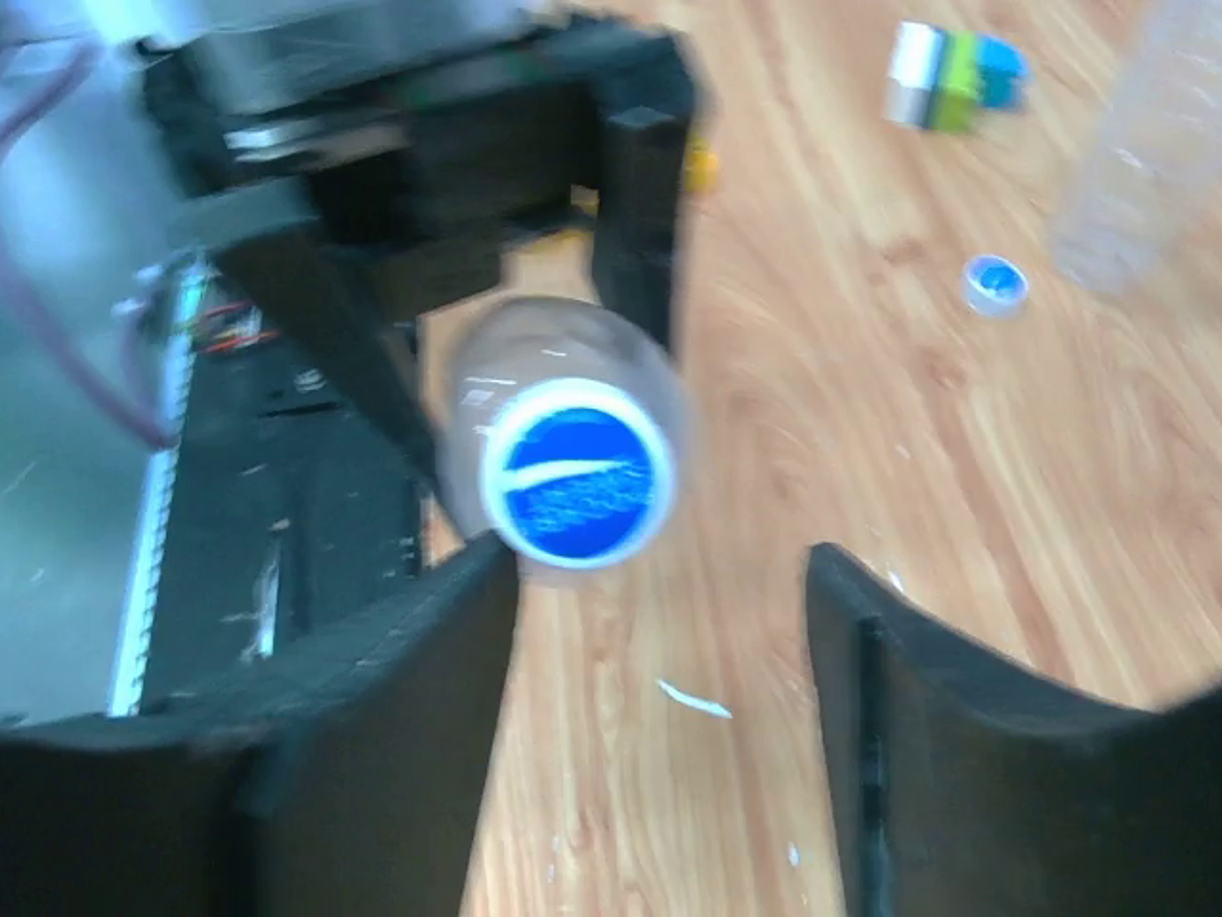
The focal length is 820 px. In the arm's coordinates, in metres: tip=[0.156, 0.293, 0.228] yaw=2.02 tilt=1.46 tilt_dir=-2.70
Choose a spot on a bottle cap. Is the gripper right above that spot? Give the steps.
Bottle cap: at (579, 472)
Going straight down, the gripper lands at: (659, 552)
Error right in the image ≈ -0.011 m
Error up in the image ≈ 0.002 m
Image right, in the arm's axes = (cos(yaw), sin(yaw)) = (cos(2.02), sin(2.02)) = (-0.434, 0.901)
Image up, in the arm's axes = (-sin(yaw), cos(yaw)) = (-0.901, -0.434)
Move = error right × image right + error up × image up = -0.011 × (-0.434, 0.901) + 0.002 × (-0.901, -0.434) = (0.003, -0.011) m
Target = tip + move = (0.156, 0.293) + (0.003, -0.011) = (0.159, 0.282) m
Distance to move = √(0.003² + (-0.011)²) = 0.011 m
Lined up (within 0.02 m)? 0.011 < 0.02, so yes
